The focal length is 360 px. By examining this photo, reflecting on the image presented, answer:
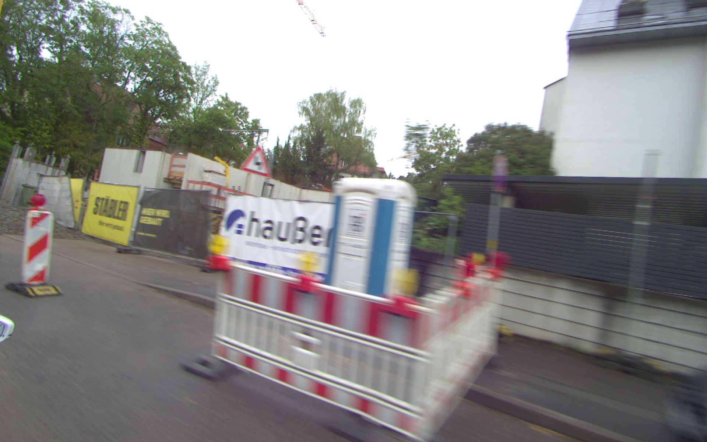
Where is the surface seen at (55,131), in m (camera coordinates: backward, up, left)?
(-28.14, 7.41, 23.23)

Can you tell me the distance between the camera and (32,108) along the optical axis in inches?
1002

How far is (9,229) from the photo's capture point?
36.1 ft

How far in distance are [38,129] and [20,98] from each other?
2.58 metres

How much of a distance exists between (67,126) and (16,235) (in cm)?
2160

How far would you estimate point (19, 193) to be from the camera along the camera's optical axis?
1785cm

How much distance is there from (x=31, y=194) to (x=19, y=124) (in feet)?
51.2

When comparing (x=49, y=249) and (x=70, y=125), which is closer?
(x=49, y=249)

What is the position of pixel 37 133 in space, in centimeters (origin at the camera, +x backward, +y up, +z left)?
(-2578, 664, 2252)

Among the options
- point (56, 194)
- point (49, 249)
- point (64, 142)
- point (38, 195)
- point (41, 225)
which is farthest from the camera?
point (64, 142)

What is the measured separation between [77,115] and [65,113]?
5.36 metres

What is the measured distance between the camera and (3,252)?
27.3 ft

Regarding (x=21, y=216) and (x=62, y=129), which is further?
(x=62, y=129)

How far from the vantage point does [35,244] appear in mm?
9804

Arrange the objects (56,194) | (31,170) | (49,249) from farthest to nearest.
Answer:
(31,170), (56,194), (49,249)

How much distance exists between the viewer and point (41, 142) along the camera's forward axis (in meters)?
26.2

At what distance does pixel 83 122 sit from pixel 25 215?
71.7ft

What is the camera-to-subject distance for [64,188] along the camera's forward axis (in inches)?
505

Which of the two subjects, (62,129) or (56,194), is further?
(62,129)

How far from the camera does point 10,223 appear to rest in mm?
11196

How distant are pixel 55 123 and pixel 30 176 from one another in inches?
516

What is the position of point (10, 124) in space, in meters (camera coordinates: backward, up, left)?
(-27.21, 7.69, 25.77)

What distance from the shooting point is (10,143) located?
22895mm
